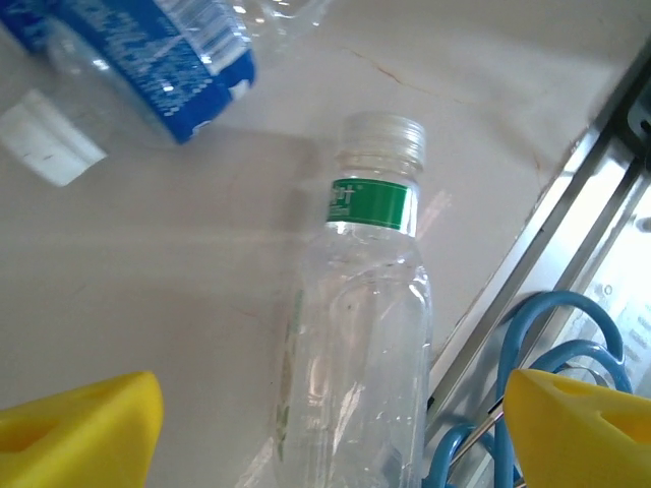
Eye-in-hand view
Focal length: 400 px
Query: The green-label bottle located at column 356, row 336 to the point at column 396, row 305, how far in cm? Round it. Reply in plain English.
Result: That's roughly 2 centimetres.
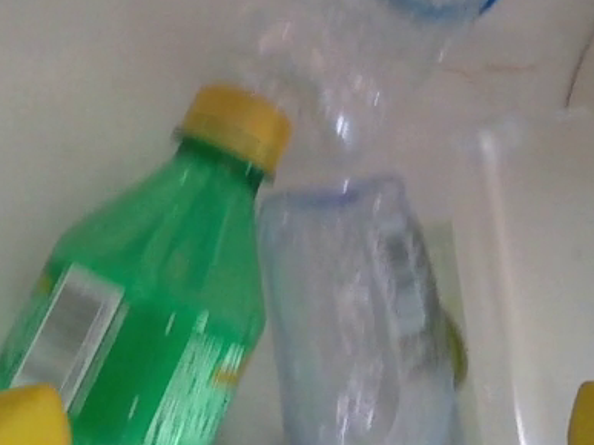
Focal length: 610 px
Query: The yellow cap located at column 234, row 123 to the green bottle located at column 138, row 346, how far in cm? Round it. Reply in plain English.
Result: That's roughly 6 centimetres.
